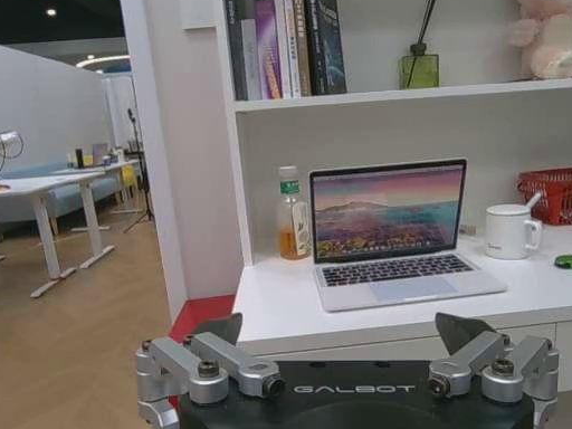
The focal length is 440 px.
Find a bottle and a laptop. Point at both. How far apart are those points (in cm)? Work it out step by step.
Bottle: pixel (292, 212), depth ≈ 93.8 cm
Laptop: pixel (384, 221), depth ≈ 85.9 cm
Gap in the image plane ≈ 18.6 cm
Depth gap = 93.8 − 85.9 = 7.9 cm
Distance = √(gap in the image plane² + depth gap²) = √(18.6² + 7.9²) = 20.2 cm
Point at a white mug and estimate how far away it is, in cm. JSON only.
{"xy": [513, 238], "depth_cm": 85.3}
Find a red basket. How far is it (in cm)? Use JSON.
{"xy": [570, 190], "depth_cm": 103.2}
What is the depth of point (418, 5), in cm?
107.7
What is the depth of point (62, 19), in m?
4.799
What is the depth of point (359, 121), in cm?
113.3
